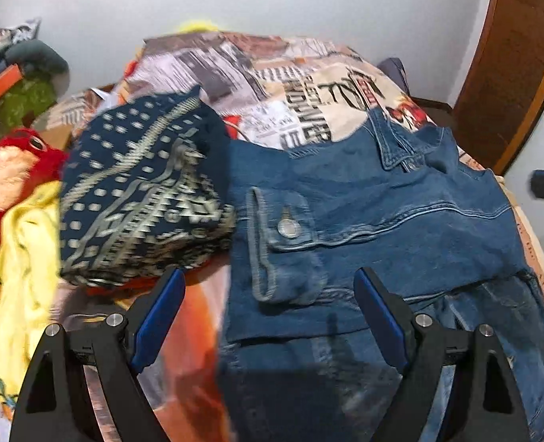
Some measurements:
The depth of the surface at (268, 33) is 42.0 in.
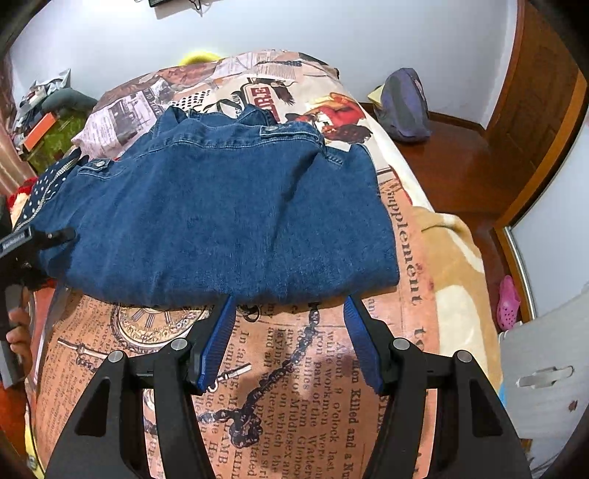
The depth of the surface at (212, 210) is 7.5 in.
